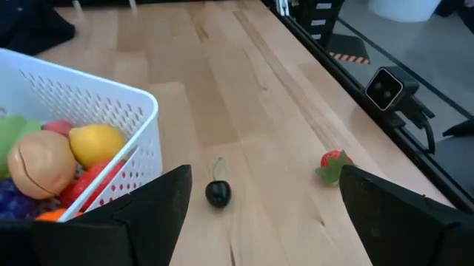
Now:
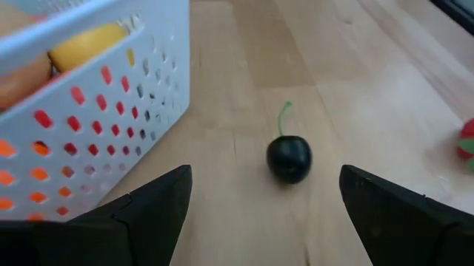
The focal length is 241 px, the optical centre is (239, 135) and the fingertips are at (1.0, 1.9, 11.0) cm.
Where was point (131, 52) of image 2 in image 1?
[133, 160]
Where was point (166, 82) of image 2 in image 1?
[149, 165]
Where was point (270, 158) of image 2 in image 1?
[207, 194]
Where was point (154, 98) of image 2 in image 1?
[143, 174]
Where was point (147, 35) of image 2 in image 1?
[140, 149]
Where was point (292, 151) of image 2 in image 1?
[218, 189]
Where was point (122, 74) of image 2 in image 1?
[129, 171]
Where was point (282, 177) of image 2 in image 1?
[214, 205]
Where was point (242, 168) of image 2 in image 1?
[192, 202]
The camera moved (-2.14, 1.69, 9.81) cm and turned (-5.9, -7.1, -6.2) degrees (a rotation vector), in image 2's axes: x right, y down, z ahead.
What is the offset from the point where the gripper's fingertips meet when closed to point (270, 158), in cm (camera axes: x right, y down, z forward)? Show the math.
Same point in image 1: (207, 194)
Lens distortion: small
Without the rotation = (207, 194) rotated by (5.9, 7.1, 6.2) degrees = (233, 166)
Disparity in x = 233 - 270 = -37 px
Pixels from centre = 233 - 239 = -6 px
Depth = (focal length * move right - pixels from centre * move ahead) / disparity = (241 * (-2.14) - (-6) * 9.81) / (-37) = (-515.74 - (-58.86)) / (-37) = -456.88 / (-37) = 12.3 cm
Right of the camera = (x - centre x) * depth / focal length = (270 - 239) * 12.3 / 241 = 1.6 cm
Down from the camera = (y - centre y) * depth / focal length = (158 - 135) * 12.3 / 241 = 1.2 cm
Offset = (right, down, depth) - fingertips = (1.6, 1.2, 12.3) - (1.0, 1.9, 11.0) = (0.6, -0.7, 1.3) cm
Would the fingertips close on that exact spot? no
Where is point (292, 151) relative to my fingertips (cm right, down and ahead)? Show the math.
Same point in image 1: (218, 189)
Lens distortion: small
Without the rotation = (218, 189) rotated by (5.9, 7.1, 6.2) degrees = (244, 162)
Disparity in x = 244 - 292 = -48 px
Pixels from centre = 244 - 239 = 5 px
Depth = (focal length * move right - pixels from centre * move ahead) / disparity = (241 * (-2.14) - 5 * 9.81) / (-48) = (-515.74 - 49.05) / (-48) = -564.79 / (-48) = 11.8 cm
Right of the camera = (x - centre x) * depth / focal length = (292 - 239) * 11.8 / 241 = 2.6 cm
Down from the camera = (y - centre y) * depth / focal length = (151 - 135) * 11.8 / 241 = 0.8 cm
Offset = (right, down, depth) - fingertips = (2.6, 0.8, 11.8) - (1.0, 1.9, 11.0) = (1.6, -1.1, 0.8) cm
Would the fingertips close on that exact spot? maybe
